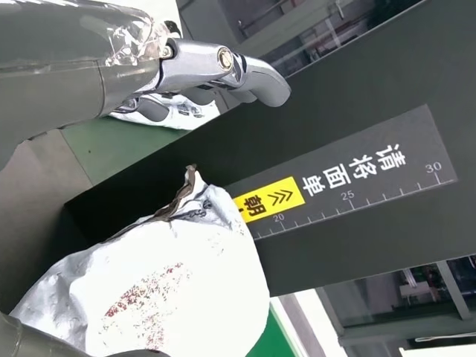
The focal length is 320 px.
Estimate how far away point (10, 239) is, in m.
0.229
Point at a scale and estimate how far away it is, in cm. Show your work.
Pixel: (344, 187)
Endpoints: (326, 145), (353, 210)
Apparent span = √((353 - 326)² + (210 - 145)²) = 70 px
Actual span ≈ 4.1 cm
Distance = focal length · actual span / apparent span = 320 · 4.1 / 70 = 18.7 cm
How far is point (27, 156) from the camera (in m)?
0.265
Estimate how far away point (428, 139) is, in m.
0.158
